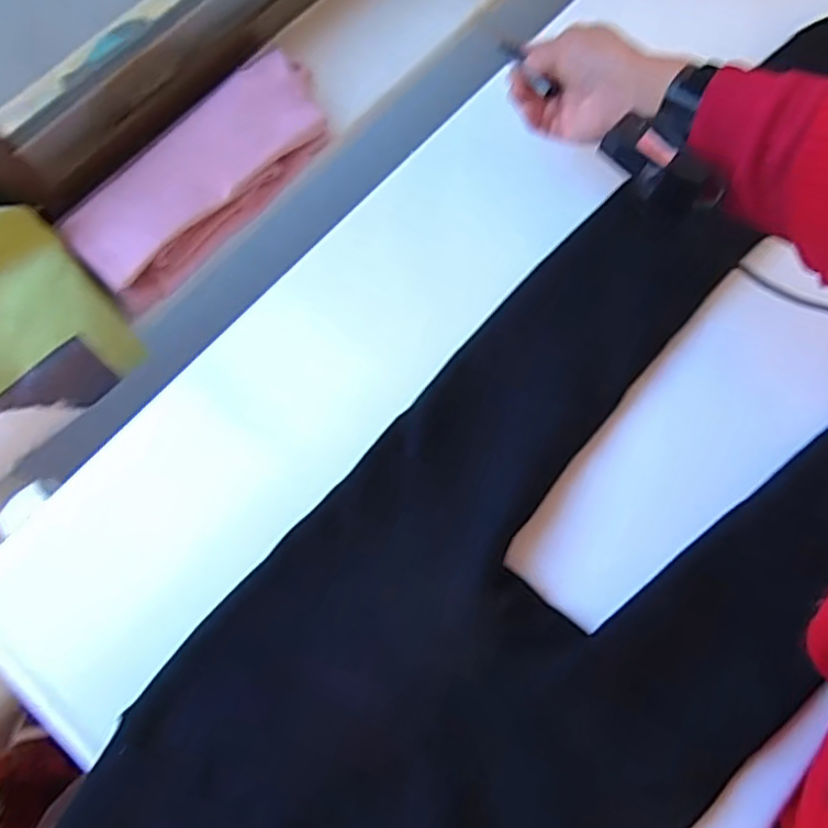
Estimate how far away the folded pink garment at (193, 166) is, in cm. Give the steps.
Edge pixels: (94, 273), (310, 78)
Real size: about 26.9 cm
Size in the image = sqrt((310 - 94)^2 + (273 - 78)^2) = 291 px
Focal length: about 670 px
Distance from the camera = focal length * real size / size in the image = 670 * 26.9 / 291 = 61.9 cm
